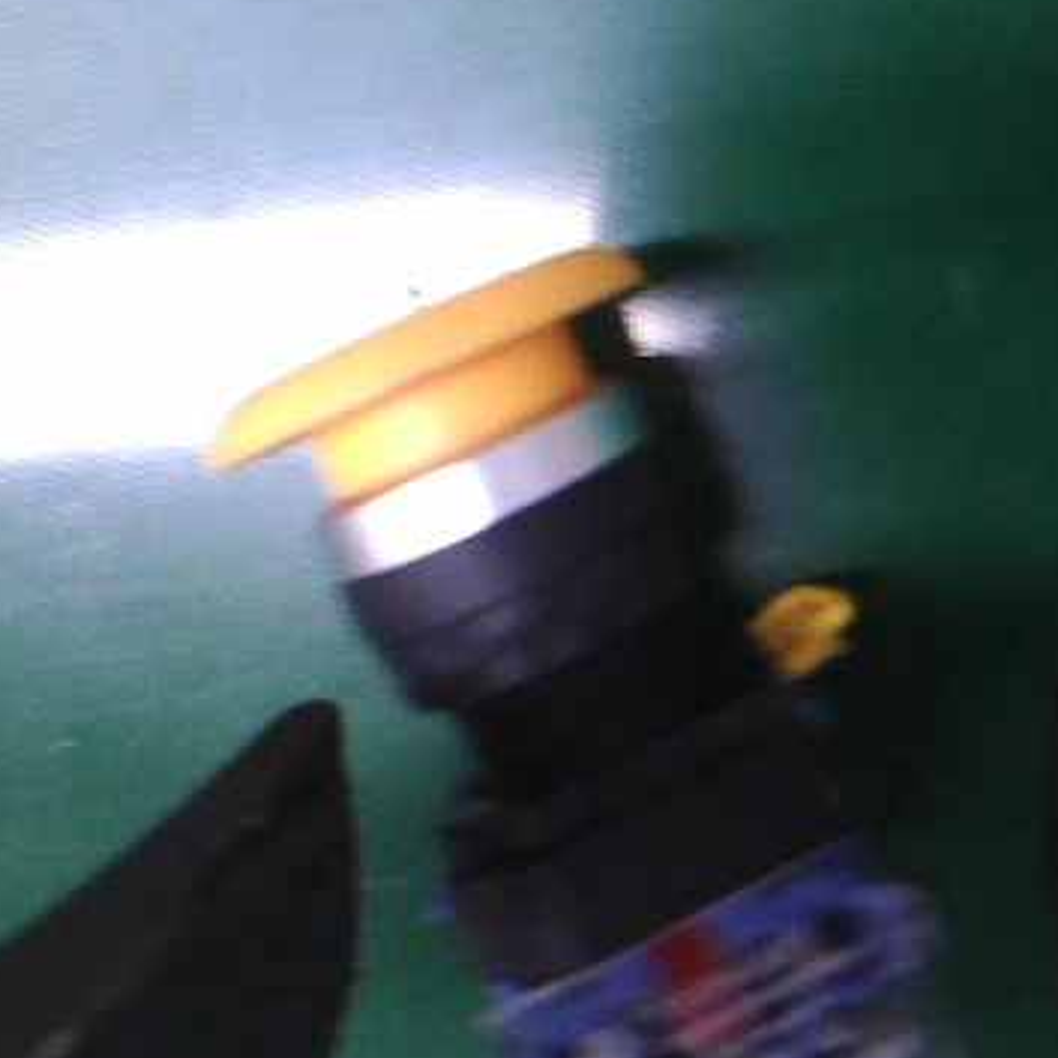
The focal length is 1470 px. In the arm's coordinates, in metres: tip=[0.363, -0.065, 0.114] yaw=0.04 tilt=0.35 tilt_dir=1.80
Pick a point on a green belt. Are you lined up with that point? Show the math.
Green belt: at (936, 106)
Spot straight below the gripper: (730, 770)
Offset right in the picture ≈ 0.020 m
Offset up in the picture ≈ 0.060 m
Picture right, in the arm's axes = (cos(yaw), sin(yaw)) = (cos(0.04), sin(0.04)) = (0.999, 0.040)
Picture up, in the arm's axes = (-sin(yaw), cos(yaw)) = (-0.040, 0.999)
Move = offset right × picture right + offset up × picture up = 0.020 × (0.999, 0.040) + 0.060 × (-0.040, 0.999) = (0.018, 0.061) m
New position = tip + move = (0.363, -0.065) + (0.018, 0.061) = (0.381, -0.004) m
Length of the move = √(0.018² + 0.061²) = 0.064 m
Lined up (within 0.02 m)? 0.064 ≥ 0.02, so no
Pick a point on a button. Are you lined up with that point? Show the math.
Button: at (546, 705)
Spot straight below the gripper: (730, 770)
Offset right in the picture ≈ -0.016 m
Offset up in the picture ≈ 0.006 m
Picture right, in the arm's axes = (cos(yaw), sin(yaw)) = (cos(0.04), sin(0.04)) = (0.999, 0.040)
Picture up, in the arm's axes = (-sin(yaw), cos(yaw)) = (-0.040, 0.999)
Move = offset right × picture right + offset up × picture up = -0.016 × (0.999, 0.040) + 0.006 × (-0.040, 0.999) = (-0.016, 0.005) m
New position = tip + move = (0.363, -0.065) + (-0.016, 0.005) = (0.347, -0.060) m
Length of the move = √((-0.016)² + 0.005²) = 0.017 m
Lined up (within 0.02 m)? 0.017 < 0.02, so yes
